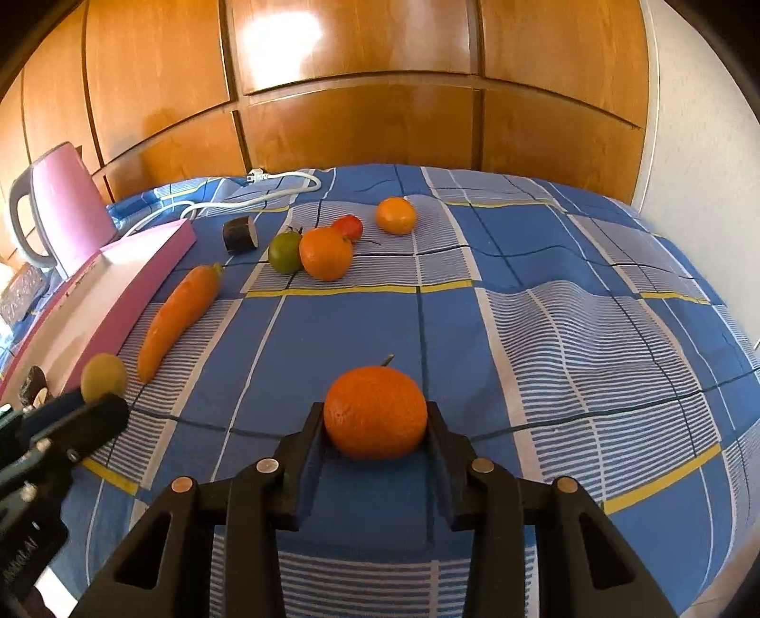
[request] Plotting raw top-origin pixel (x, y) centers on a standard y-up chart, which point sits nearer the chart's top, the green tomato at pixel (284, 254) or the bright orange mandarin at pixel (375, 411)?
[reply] the bright orange mandarin
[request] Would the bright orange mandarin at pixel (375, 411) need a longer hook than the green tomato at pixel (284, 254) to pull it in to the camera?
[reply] no
